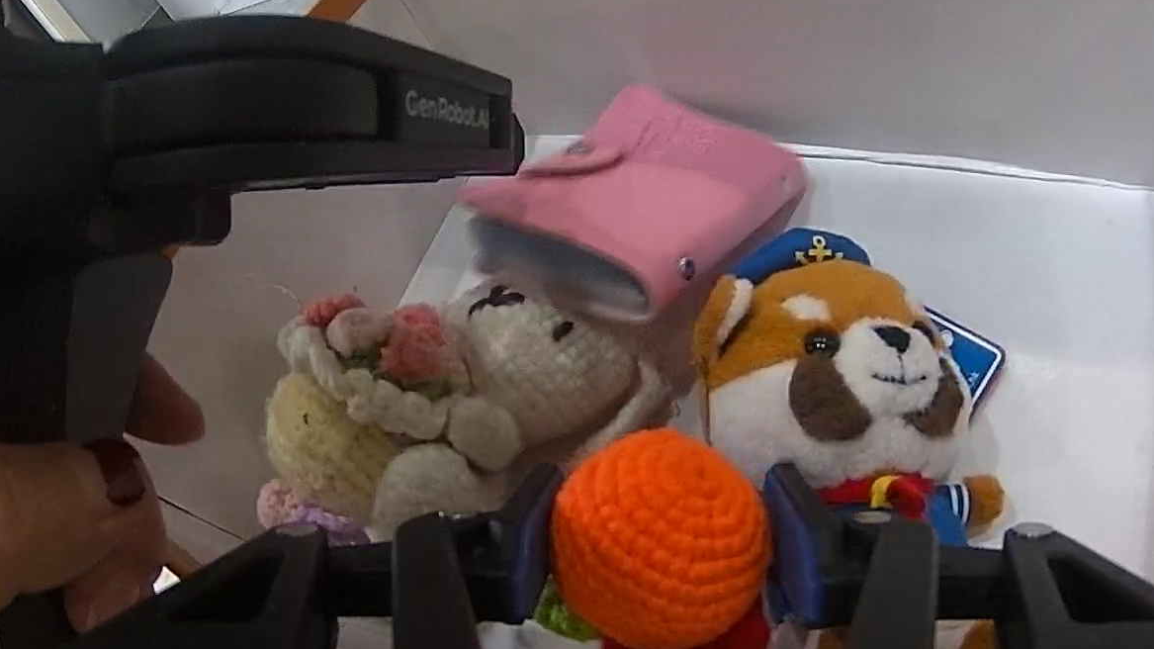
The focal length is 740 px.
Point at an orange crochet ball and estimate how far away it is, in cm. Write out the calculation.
Pixel: (658, 530)
Endpoints: (574, 610), (743, 476)
Size in the image = sqrt((743 - 574)**2 + (610 - 476)**2) = 216 px
Real size ~ 3.5 cm
Depth = focal length * real size / size in the image = 740 * 3.5 / 216 = 12.0 cm
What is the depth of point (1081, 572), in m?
0.08
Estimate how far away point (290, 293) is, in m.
0.24
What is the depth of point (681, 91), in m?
0.27
